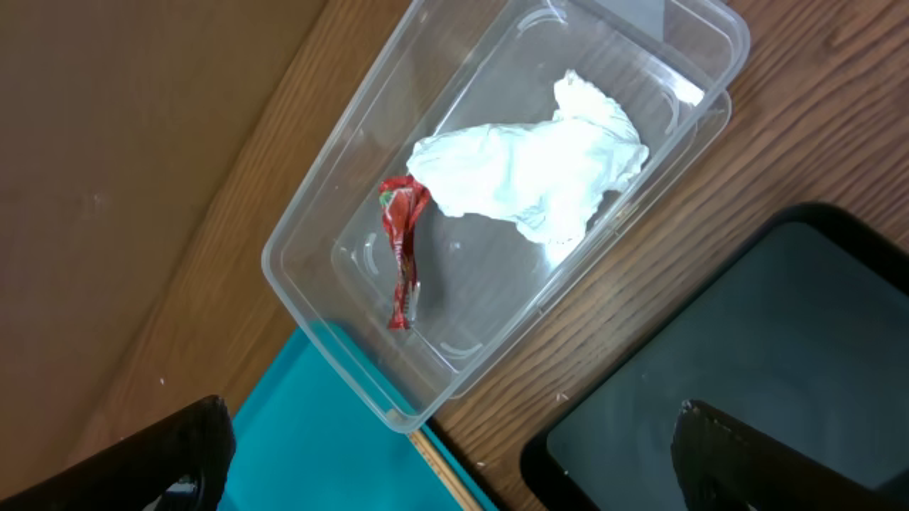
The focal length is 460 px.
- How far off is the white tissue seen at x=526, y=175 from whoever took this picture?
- 33.7cm.
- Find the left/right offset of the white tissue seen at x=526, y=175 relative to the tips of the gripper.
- 5.4cm to the right.
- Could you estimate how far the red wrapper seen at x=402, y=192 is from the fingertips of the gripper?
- 31.8cm.
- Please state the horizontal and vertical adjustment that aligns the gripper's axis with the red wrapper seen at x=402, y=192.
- 4.3cm to the left, then 4.6cm down.
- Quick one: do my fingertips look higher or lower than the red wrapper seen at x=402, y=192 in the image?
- Lower.
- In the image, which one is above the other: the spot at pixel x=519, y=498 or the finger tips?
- The finger tips.
